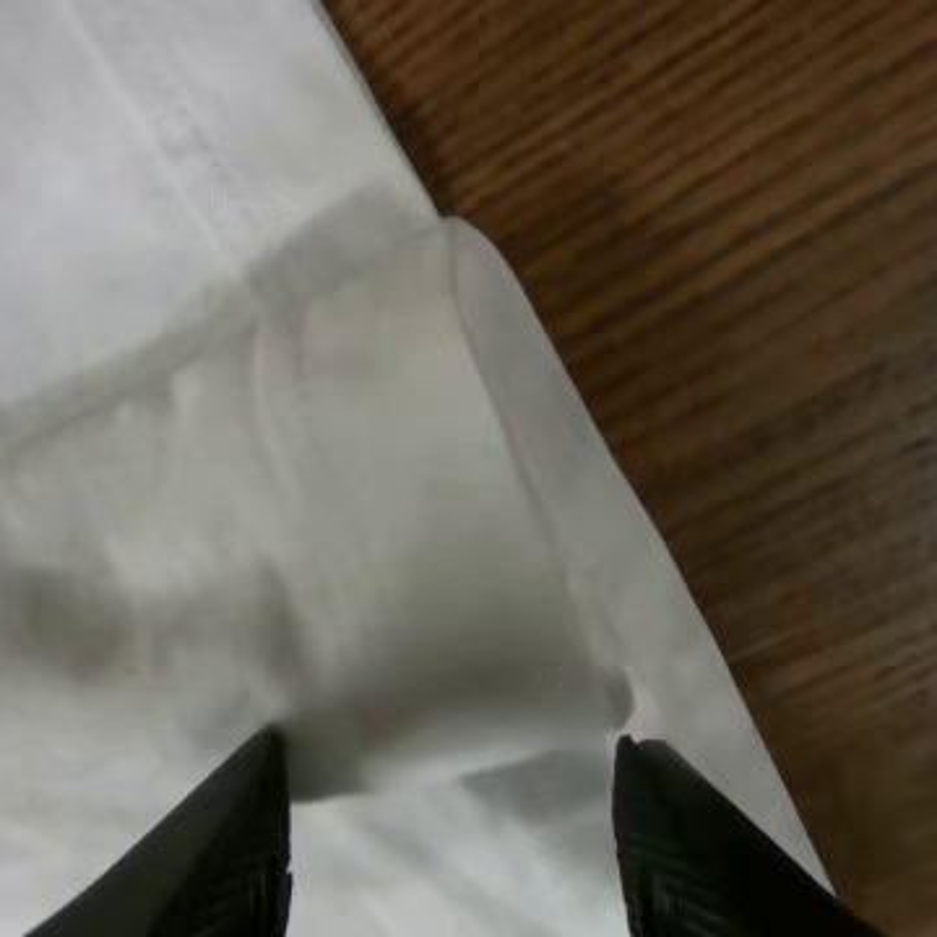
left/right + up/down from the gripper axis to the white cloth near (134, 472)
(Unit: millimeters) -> Left by 43 millimeters, up by 26 millimeters.
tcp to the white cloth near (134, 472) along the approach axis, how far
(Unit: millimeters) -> Around 24 millimeters.
